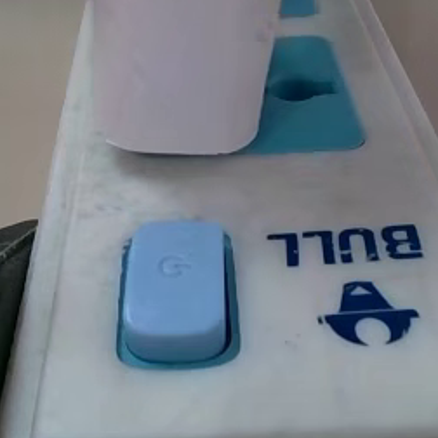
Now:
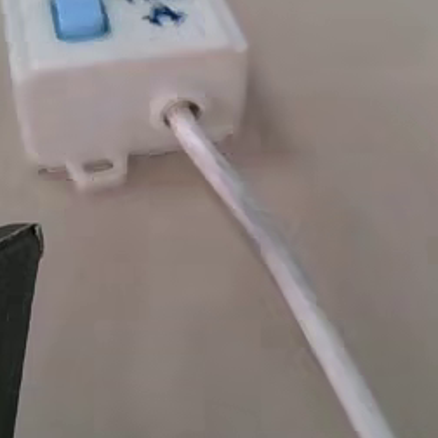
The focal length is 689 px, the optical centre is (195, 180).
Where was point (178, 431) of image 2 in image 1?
out of view
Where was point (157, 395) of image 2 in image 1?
out of view
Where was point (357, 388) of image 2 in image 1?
out of view
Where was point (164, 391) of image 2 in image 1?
out of view
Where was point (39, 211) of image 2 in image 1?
out of view
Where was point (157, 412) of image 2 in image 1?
out of view
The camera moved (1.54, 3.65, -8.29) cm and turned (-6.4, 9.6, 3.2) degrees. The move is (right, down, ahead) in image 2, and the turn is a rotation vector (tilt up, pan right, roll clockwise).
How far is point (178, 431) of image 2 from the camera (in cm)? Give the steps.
In image 1: out of view, so can't triangulate
Estimated depth ≈ 13.4 cm
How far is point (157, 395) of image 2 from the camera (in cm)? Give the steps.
In image 1: out of view, so can't triangulate
Estimated depth ≈ 14.1 cm
